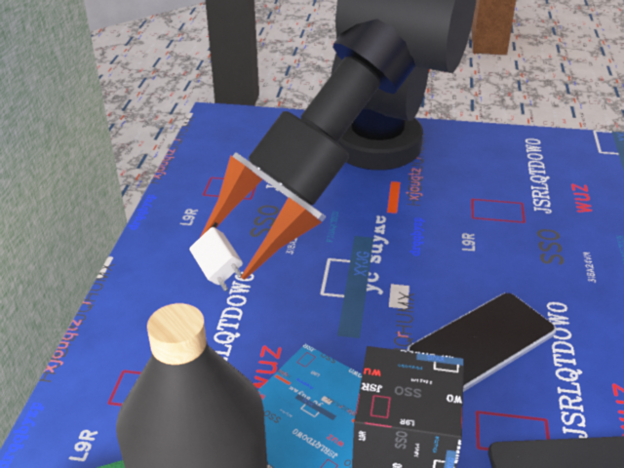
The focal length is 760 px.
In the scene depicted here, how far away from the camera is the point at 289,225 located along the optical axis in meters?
0.702

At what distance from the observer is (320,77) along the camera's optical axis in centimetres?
268.3

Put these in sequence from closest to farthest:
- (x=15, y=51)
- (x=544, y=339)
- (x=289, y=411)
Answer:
(x=289, y=411) < (x=544, y=339) < (x=15, y=51)

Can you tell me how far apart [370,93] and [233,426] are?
400 mm

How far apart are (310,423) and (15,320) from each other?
544 millimetres

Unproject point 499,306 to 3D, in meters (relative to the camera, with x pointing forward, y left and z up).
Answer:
(0.853, -0.210, -0.081)

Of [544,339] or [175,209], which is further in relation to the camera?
[175,209]

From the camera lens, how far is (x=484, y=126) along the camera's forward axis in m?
1.181

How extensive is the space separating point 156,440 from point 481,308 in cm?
51.1

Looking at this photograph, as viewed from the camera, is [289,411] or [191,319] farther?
[289,411]

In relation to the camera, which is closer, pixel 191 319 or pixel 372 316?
pixel 191 319

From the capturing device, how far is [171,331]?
0.403m

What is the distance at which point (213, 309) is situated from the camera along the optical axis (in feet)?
2.833

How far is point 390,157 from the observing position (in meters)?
1.069

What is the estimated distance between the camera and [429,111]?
2489 millimetres

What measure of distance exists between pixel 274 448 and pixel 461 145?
615mm

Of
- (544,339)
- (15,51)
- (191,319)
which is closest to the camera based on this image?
(191,319)

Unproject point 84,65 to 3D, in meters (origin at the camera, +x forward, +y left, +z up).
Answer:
(1.201, 0.358, 0.265)

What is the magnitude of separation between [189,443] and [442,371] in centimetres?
19.3

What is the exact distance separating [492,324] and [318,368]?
209mm

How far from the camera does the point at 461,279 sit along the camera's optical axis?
90.2 cm

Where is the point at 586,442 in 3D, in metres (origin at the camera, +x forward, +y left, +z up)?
(0.710, -0.256, -0.194)

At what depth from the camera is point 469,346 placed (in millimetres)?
806
